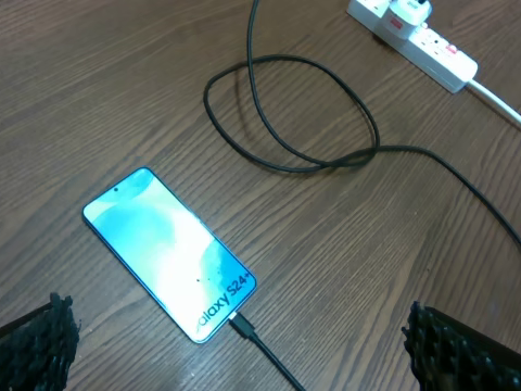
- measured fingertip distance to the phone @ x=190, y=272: 21.9 centimetres.
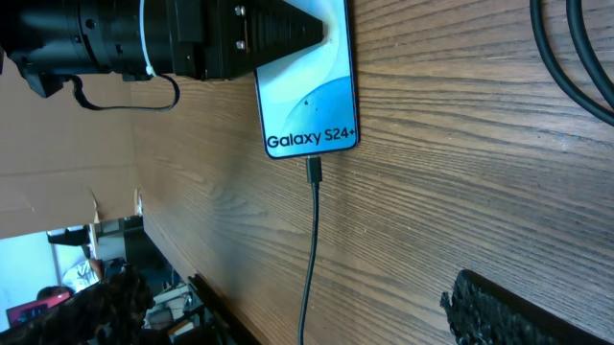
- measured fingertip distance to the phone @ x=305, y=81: 18.4 centimetres.
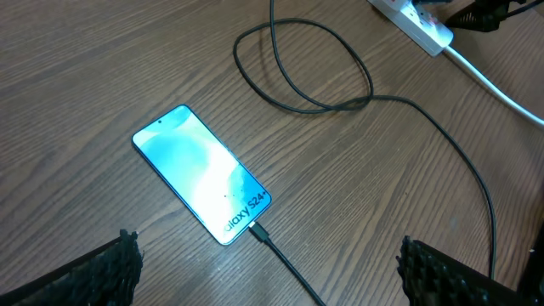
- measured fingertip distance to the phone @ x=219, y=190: 21.3 centimetres.
